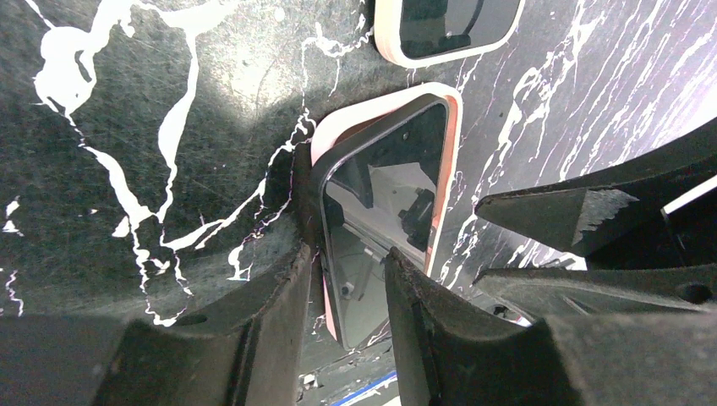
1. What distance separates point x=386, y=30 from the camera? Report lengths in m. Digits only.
0.124
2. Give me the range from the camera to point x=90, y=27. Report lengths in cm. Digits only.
8.6
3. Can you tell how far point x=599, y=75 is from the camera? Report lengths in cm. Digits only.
27.0
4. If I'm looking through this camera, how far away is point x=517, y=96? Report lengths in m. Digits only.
0.216
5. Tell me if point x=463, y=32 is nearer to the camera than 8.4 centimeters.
no
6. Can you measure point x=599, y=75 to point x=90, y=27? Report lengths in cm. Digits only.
31.3
